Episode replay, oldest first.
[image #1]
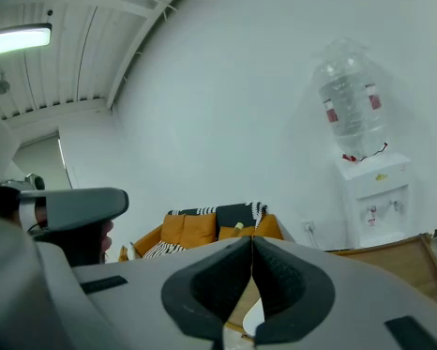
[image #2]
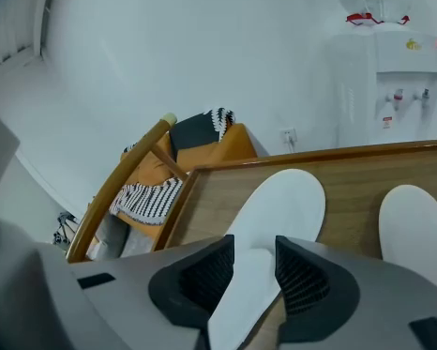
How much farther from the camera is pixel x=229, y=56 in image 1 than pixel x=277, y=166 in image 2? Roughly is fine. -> 0.6 meters
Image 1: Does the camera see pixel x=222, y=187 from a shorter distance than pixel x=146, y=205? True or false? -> true
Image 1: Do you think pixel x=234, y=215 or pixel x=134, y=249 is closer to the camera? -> pixel x=234, y=215
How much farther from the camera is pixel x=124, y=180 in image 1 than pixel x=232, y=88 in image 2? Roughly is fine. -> 1.8 meters
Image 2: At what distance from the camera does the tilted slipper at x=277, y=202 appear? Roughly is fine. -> 0.2 meters
